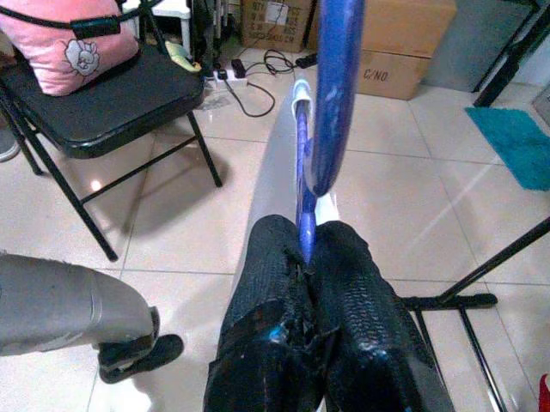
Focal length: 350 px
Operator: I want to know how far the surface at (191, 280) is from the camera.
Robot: It's roughly 949 millimetres from the lens.
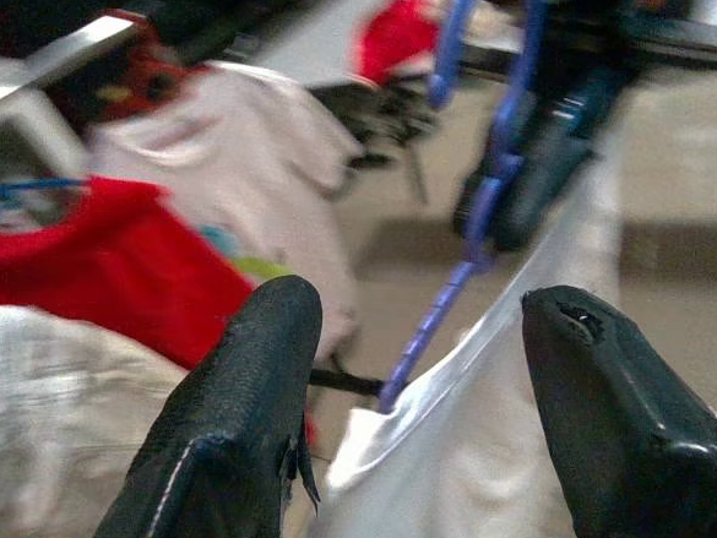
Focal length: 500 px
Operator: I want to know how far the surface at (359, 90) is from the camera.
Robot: It's roughly 819 millimetres from the lens.
